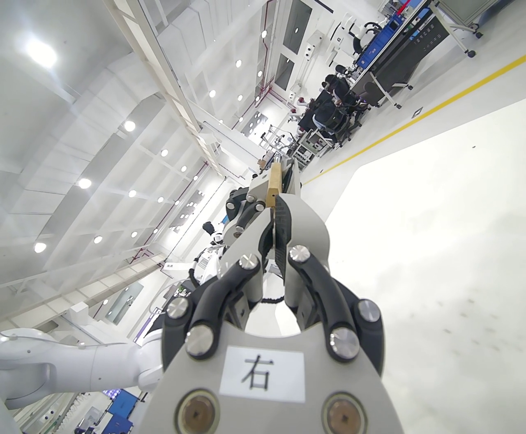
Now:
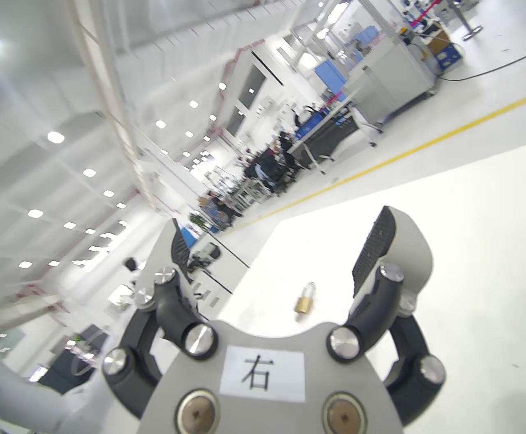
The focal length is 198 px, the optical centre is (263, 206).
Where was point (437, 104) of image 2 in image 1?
out of view
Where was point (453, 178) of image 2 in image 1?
out of view
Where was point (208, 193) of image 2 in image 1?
[267, 155]
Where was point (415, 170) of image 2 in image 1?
out of view
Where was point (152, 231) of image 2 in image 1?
[221, 197]
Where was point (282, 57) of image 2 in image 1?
out of view
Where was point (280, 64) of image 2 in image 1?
out of view
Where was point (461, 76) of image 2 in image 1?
out of view
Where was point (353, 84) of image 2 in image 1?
out of view
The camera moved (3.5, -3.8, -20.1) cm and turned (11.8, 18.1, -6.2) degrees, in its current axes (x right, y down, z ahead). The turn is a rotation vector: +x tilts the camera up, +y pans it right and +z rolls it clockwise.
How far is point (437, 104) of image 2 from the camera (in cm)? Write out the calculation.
Same point in image 1: out of view, so can't triangulate
Depth by eye ≈ 217.0 cm
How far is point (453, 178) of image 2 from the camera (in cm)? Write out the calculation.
Same point in image 1: out of view, so can't triangulate
Depth by eye ≈ 35.2 cm
